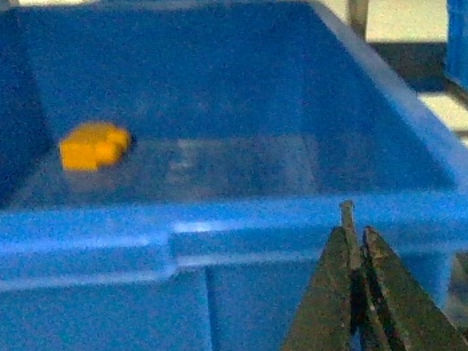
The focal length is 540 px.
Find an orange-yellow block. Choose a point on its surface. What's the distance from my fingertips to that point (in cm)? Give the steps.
Where the fingertips would meet: pixel (349, 251), depth ≈ 10.0 cm
Orange-yellow block: pixel (95, 146), depth ≈ 57.7 cm
Forward = object depth - fingertip depth = 57.7 - 10.0 = 47.7 cm
Right of the fingertips ≈ -23.0 cm
Down from the fingertips ≈ -0.5 cm
Total distance = sqrt(forward^2 + right^2 + down^2) = sqrt(47.7^2 + (-23.0)^2 + (-0.5)^2) = 53.0 cm
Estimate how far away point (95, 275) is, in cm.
17.4
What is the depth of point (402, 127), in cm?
26.4
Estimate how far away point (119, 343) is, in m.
0.198
